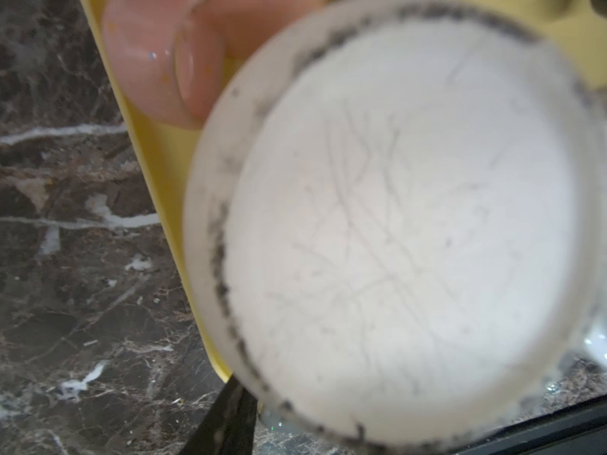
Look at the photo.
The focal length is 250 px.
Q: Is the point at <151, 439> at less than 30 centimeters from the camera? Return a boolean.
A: true
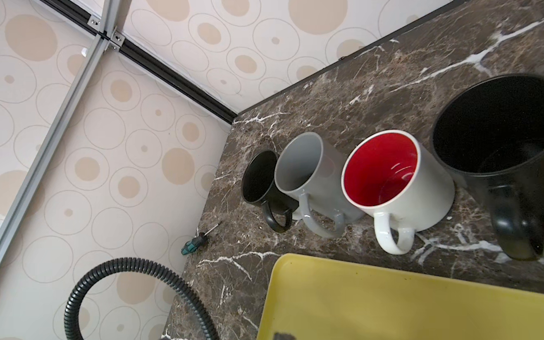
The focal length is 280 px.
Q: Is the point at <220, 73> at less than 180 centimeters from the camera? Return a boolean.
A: true
